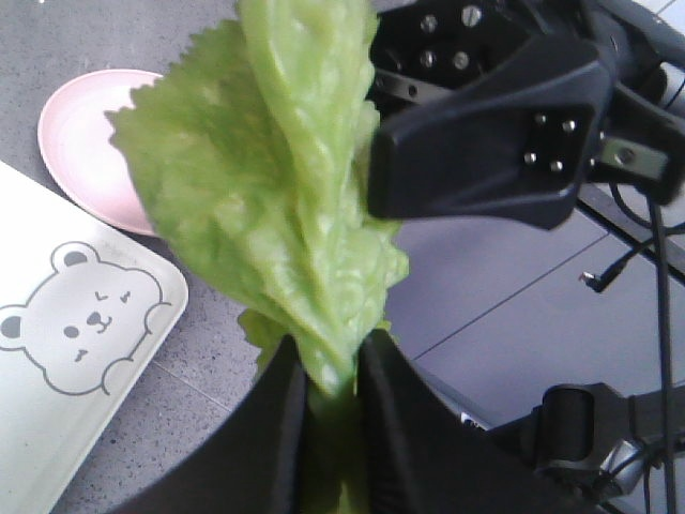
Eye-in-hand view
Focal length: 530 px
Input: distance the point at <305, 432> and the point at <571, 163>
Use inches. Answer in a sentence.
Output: The vector from the point at <305, 432> to the point at <571, 163> has a length of 4.3 inches.
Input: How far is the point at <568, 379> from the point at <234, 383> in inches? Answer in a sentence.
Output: The point at <234, 383> lies at a distance from the point at <568, 379> of about 42.7 inches.
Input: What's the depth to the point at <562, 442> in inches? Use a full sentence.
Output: The distance between the camera and the point at <562, 442> comes out to 18.5 inches.
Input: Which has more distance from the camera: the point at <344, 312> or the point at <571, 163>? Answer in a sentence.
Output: Between the point at <571, 163> and the point at <344, 312>, the more distant from the lens is the point at <571, 163>.
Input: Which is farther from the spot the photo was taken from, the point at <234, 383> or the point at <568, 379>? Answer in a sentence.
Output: Given the point at <234, 383> and the point at <568, 379>, the farther one from the lens is the point at <568, 379>.
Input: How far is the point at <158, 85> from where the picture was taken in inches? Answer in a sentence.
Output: From the lens, the point at <158, 85> is about 4.6 inches away.
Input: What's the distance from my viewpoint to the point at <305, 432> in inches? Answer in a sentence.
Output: Relative to the camera, the point at <305, 432> sits at a depth of 3.9 inches.
